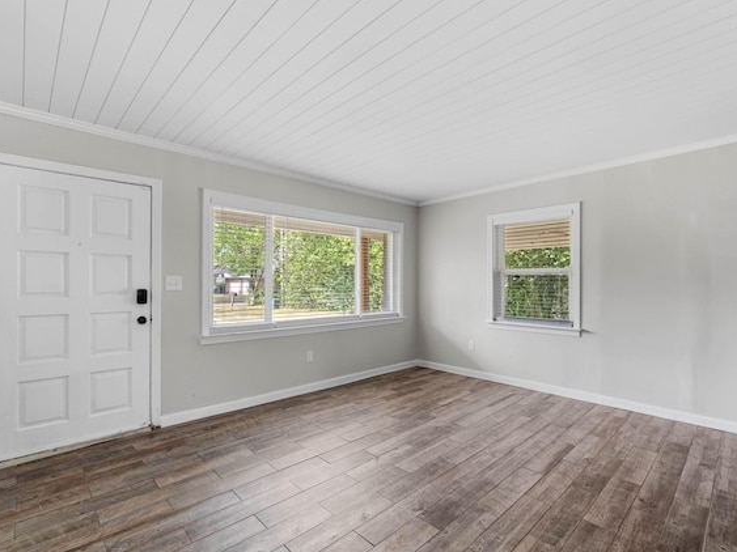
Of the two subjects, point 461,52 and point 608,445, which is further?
point 608,445

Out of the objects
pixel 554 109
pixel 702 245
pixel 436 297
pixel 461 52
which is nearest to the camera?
pixel 461 52

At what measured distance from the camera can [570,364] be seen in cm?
417

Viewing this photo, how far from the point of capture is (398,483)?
244cm

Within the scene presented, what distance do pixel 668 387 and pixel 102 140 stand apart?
5214mm

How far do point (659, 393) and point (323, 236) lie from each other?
3.68m

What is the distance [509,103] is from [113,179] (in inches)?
118

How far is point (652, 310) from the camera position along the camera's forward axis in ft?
11.9

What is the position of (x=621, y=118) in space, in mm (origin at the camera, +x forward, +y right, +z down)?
(2845, 1818, -1134)

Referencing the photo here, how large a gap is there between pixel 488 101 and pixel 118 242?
2955 millimetres

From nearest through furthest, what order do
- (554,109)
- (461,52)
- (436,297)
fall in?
(461,52) < (554,109) < (436,297)

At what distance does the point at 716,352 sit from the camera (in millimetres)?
3317

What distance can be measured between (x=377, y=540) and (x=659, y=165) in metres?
3.87

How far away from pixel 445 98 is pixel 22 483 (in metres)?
3.55

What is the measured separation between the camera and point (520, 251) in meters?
4.66

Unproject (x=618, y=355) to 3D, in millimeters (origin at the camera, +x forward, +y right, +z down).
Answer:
(3850, 2437, 773)

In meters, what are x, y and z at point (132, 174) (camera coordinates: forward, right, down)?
(3.25, -1.91, -0.82)

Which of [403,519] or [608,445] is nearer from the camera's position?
[403,519]

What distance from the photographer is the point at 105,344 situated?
313 centimetres

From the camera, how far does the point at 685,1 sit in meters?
1.67

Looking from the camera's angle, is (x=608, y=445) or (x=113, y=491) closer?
(x=113, y=491)

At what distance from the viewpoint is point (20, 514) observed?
7.00ft

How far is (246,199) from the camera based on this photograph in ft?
12.8
